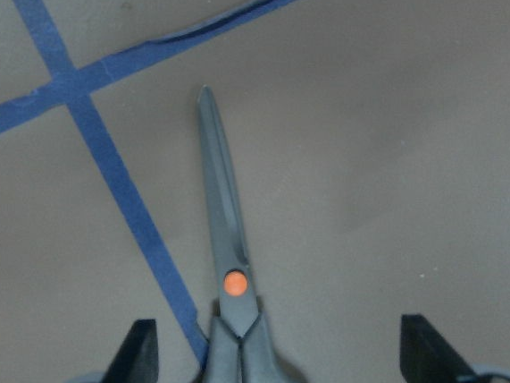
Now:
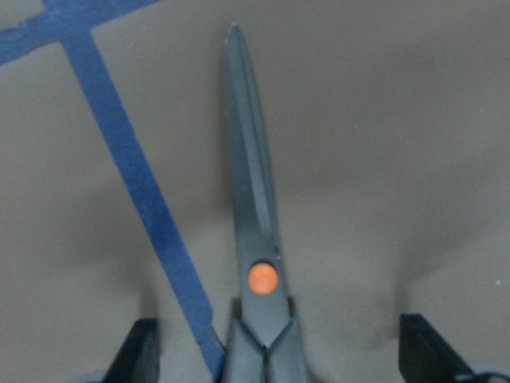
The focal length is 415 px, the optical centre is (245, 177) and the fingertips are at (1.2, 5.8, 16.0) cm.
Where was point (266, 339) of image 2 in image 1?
[240, 330]
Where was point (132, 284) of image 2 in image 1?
[130, 292]
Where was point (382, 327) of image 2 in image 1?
[332, 315]
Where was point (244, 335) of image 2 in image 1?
[223, 328]
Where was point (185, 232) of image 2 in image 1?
[172, 249]
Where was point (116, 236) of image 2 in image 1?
[116, 255]
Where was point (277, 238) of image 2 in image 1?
[246, 251]
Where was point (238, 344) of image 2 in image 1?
[218, 335]
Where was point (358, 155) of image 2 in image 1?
[309, 182]
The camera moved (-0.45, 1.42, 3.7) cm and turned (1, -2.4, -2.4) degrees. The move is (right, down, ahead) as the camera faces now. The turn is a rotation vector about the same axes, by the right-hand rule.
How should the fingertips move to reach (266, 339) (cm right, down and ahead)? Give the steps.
In image 1: (240, 330)
Lens distortion: small
With the camera's turn undone = (240, 330) rotated by (-1, 2.4, 2.4) degrees = (251, 338)
Shift in x = 251 − 266 = -15 px
Pixels from centre = 251 − 245 = 6 px
Depth = (focal length × move right − pixels from centre × move ahead) / shift = (415 × (-0.45) − 6 × 3.7) / (-15) = (-186.75 − 22.2) / (-15) = -208.95 / (-15) = 13.9 cm
Right of the camera = (x − centre x) × depth / focal length = (266 − 245) × 13.9 / 415 = 0.7 cm
Down from the camera = (y − centre y) × depth / focal length = (339 − 177) × 13.9 / 415 = 5.4 cm
Offset = (right, down, depth) − fingertips = (0.7, 5.4, 13.9) − (1.2, 5.8, 16.0) = (-0.5, -0.4, -2.1) cm
If I closed now, would that point be between the fingertips? yes
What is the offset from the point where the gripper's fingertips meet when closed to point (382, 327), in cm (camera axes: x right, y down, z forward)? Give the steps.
In image 1: (332, 315)
Lens distortion: small
With the camera's turn undone = (332, 315) rotated by (-1, 2.4, 2.4) degrees = (345, 328)
Shift in x = 345 − 382 = -37 px
Pixels from centre = 345 − 245 = 100 px
Depth = (focal length × move right − pixels from centre × move ahead) / shift = (415 × (-0.45) − 100 × 3.7) / (-37) = (-186.75 − 370) / (-37) = -556.75 / (-37) = 15.0 cm
Right of the camera = (x − centre x) × depth / focal length = (382 − 245) × 15.0 / 415 = 5.0 cm
Down from the camera = (y − centre y) × depth / focal length = (327 − 177) × 15.0 / 415 = 5.4 cm
Offset = (right, down, depth) − fingertips = (5.0, 5.4, 15.0) − (1.2, 5.8, 16.0) = (3.8, -0.4, -1.0) cm
If I closed now, would that point be between the fingertips? maybe
